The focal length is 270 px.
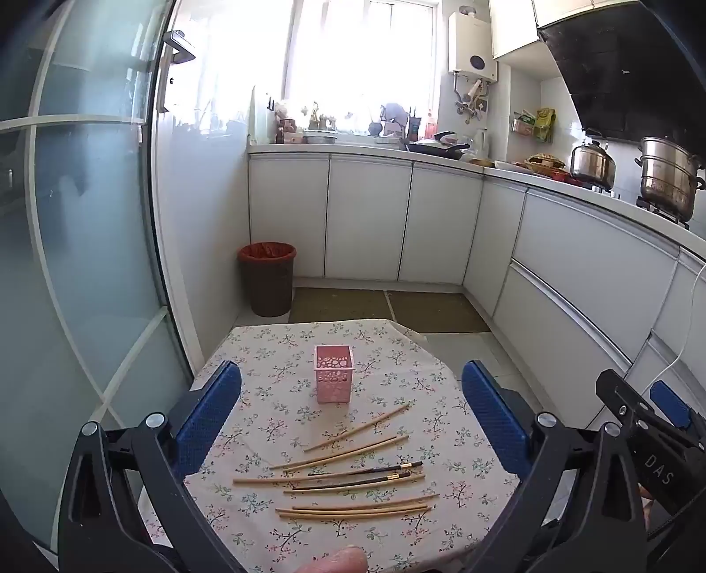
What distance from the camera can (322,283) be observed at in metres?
1.505

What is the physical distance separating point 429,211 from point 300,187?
661mm

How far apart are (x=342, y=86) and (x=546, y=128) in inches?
55.21

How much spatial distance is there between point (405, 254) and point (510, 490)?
1.234 meters

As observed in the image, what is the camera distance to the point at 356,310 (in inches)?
53.27

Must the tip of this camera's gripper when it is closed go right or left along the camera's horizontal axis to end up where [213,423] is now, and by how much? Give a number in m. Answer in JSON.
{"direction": "left", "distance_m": 0.054}

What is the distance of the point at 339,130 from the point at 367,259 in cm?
96.3

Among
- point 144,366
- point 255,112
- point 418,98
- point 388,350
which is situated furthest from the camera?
point 418,98

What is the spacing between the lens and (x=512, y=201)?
1.011 m

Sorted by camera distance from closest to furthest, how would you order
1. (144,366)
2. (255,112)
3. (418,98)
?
(144,366), (255,112), (418,98)

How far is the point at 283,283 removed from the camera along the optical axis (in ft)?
3.951

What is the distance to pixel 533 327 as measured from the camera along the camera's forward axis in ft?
2.893

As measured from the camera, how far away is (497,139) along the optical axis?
1454mm

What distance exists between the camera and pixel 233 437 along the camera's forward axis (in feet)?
1.380

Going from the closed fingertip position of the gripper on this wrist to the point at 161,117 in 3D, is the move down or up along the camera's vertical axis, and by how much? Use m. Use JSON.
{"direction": "up", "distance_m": 0.345}

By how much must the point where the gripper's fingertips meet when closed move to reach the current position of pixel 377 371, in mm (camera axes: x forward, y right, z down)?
(496, 58, 163)

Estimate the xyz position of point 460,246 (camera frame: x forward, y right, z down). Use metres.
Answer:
(1.421, 0.595, -0.235)

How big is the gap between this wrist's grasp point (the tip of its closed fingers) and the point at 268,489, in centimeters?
38.6

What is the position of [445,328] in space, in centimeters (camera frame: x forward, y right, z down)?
(127.1, 44.6, 19.4)

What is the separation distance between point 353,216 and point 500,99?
135.2cm

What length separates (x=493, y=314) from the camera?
118.6 centimetres

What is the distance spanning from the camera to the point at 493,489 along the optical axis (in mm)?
340

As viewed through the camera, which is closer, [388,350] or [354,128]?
[388,350]

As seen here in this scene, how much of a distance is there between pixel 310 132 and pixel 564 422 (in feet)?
6.287

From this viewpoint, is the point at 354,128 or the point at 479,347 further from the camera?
the point at 354,128

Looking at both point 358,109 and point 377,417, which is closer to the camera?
point 377,417

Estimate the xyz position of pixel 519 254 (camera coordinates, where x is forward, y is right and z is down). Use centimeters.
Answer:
(98.8, 69.5, -14.1)
